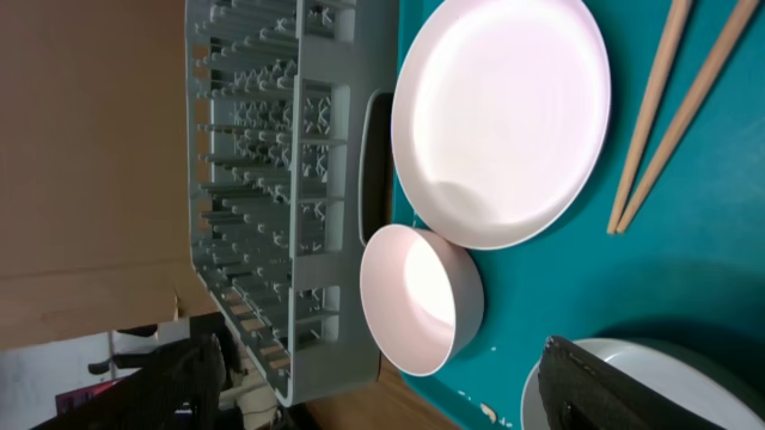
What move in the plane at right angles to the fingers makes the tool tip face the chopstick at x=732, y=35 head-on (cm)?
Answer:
right by 15.6cm / up by 7.2cm
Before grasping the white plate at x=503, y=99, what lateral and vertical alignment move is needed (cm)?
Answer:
right by 8.7cm / up by 3.0cm
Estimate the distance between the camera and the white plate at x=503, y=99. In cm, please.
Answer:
about 27.4cm
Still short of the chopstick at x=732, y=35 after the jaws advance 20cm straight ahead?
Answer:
no
